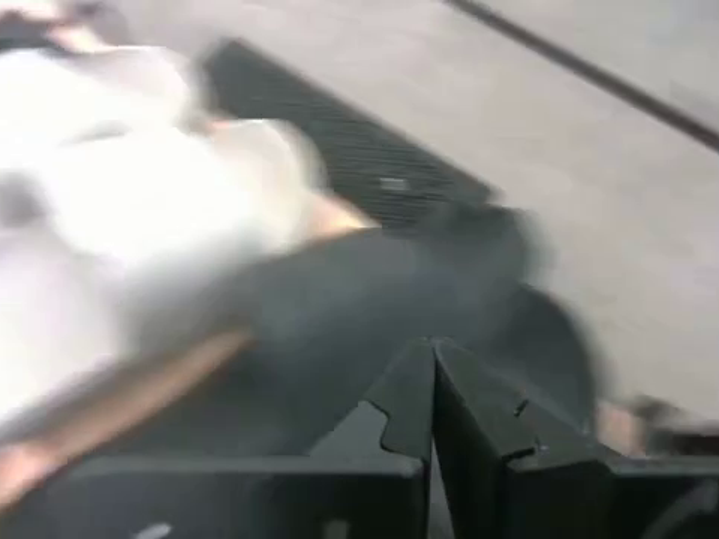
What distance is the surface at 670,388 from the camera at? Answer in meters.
1.20 metres
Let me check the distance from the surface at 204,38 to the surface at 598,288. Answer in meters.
1.61 metres
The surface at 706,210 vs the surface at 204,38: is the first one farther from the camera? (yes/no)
No
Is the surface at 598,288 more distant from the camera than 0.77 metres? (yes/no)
Yes
